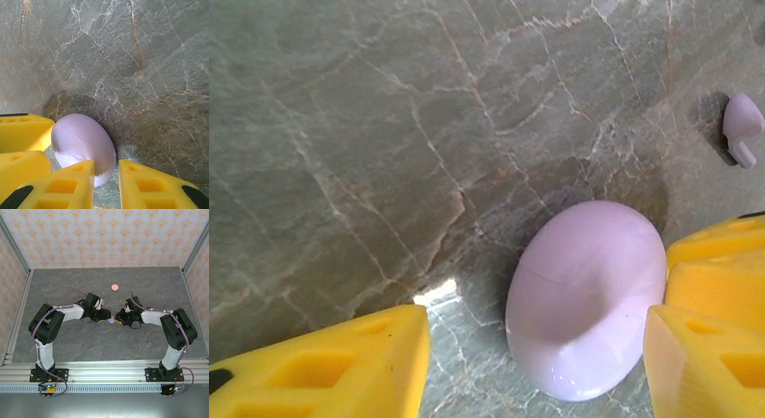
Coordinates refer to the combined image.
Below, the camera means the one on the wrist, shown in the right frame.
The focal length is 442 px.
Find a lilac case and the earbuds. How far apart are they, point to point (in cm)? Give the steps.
Lilac case: pixel (586, 297), depth ≈ 9.7 cm
Earbuds: pixel (742, 127), depth ≈ 15.4 cm
Difference across the image ≈ 7.5 cm
Depth difference = 15.4 - 9.7 = 5.7 cm
Total distance = sqrt(difference across the image^2 + depth difference^2) = sqrt(7.5^2 + 5.7^2) = 9.4 cm
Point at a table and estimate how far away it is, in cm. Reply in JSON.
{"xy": [346, 59], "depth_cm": 7.6}
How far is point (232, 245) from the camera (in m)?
0.070
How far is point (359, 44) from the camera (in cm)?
7.7
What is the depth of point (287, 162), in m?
0.073
